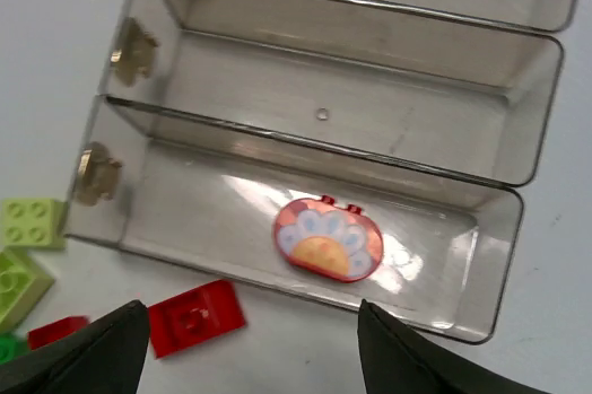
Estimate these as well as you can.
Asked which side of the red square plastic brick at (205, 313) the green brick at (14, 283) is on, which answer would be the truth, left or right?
left

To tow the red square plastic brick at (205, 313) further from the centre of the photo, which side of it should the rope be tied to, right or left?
left

